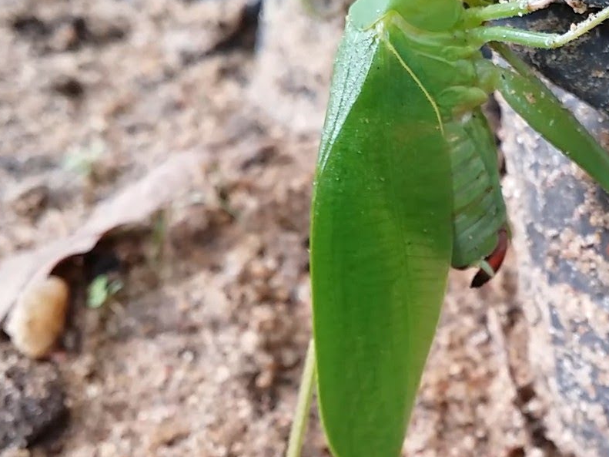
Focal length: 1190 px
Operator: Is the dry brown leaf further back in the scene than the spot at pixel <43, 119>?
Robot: no
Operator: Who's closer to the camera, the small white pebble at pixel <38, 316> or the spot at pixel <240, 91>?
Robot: the small white pebble at pixel <38, 316>
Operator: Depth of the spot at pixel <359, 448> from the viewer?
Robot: around 15.3 cm
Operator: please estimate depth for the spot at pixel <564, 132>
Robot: around 13.9 cm
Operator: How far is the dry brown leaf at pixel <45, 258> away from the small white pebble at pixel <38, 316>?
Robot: around 1.5 cm
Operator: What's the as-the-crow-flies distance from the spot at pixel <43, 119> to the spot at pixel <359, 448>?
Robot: around 13.6 cm
